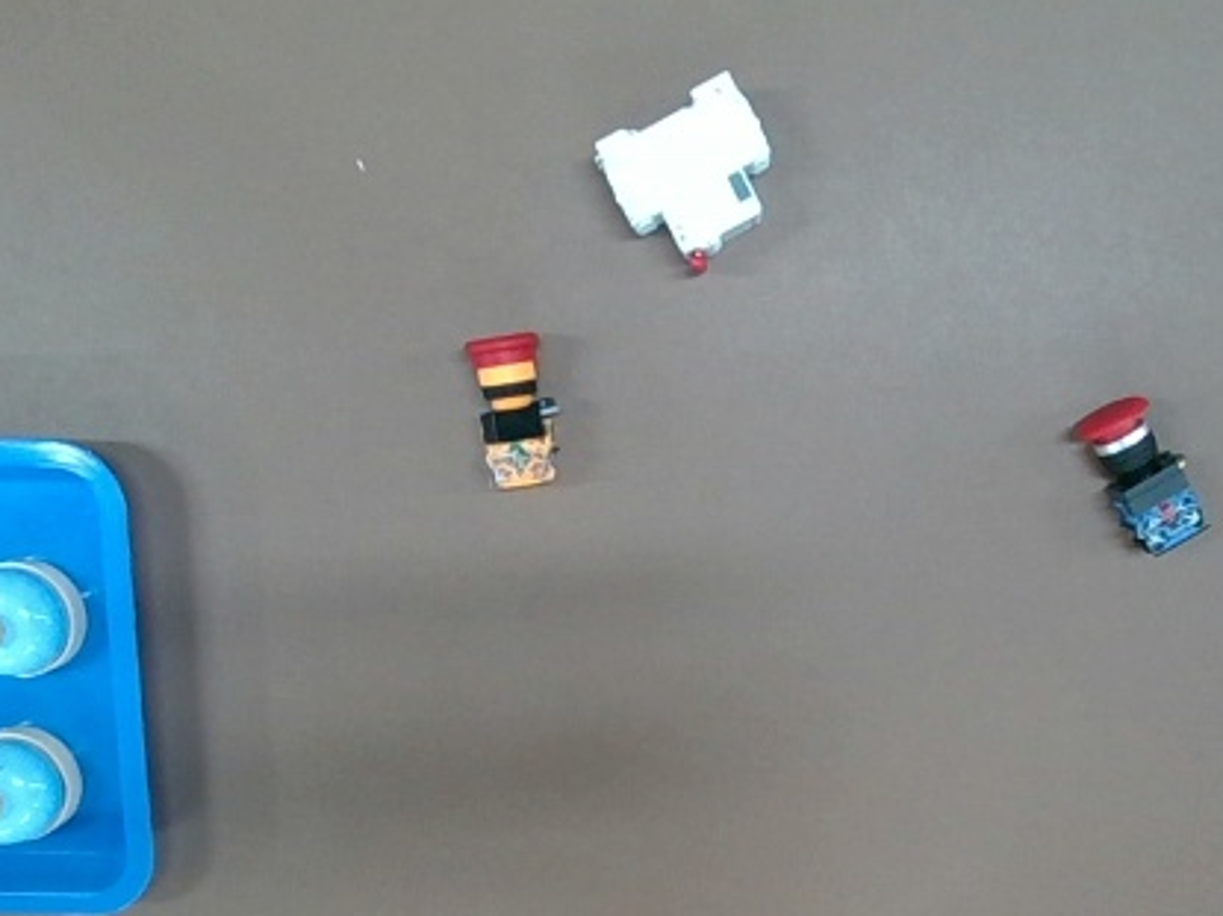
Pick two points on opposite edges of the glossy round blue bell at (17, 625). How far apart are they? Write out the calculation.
True size: about 6.1 cm
Edges: (17, 561), (17, 675)
Size in pixels = 675 - 561 = 114 px
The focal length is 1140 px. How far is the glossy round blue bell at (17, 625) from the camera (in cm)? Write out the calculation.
Distance = focal length * true size / size in pixels = 1140 * 6.1 / 114 = 61.0 cm
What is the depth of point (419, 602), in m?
0.626
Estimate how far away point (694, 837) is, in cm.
65.0
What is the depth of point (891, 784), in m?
0.642
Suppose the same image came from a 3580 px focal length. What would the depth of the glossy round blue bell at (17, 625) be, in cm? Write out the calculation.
Distance = focal length * true size / size in pixels = 3580 * 6.1 / 114 = 191.6 cm
